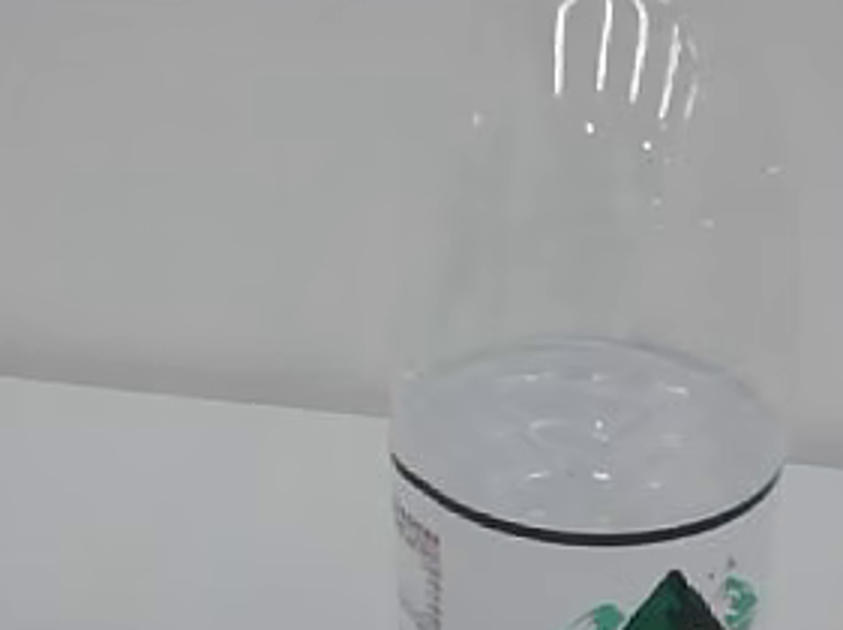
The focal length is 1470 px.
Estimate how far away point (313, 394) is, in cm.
53.5
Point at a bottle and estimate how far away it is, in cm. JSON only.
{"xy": [586, 403], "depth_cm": 21.2}
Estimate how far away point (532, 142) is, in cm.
20.5
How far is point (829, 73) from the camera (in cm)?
43.3
